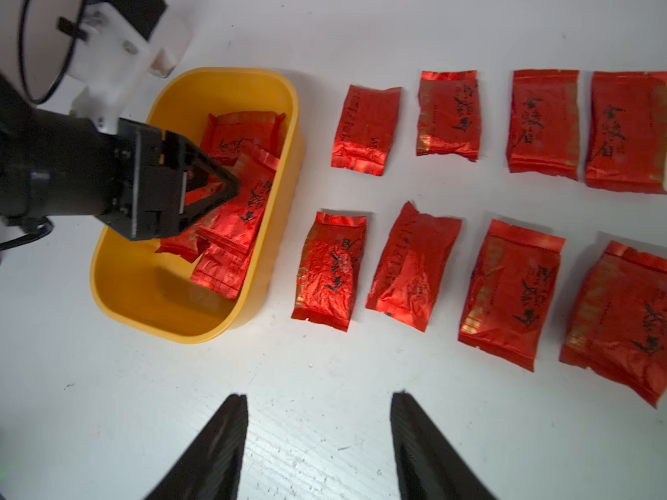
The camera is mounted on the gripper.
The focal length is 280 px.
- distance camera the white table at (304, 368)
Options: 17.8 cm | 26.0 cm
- 26.0 cm
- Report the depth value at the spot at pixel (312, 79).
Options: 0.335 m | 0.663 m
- 0.335 m
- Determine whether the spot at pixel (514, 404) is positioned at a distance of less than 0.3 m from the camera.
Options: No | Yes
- Yes
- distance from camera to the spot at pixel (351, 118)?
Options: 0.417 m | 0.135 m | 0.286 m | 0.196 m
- 0.286 m
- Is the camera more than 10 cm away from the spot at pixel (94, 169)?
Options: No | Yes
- Yes
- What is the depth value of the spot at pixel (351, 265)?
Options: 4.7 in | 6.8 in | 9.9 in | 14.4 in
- 9.9 in
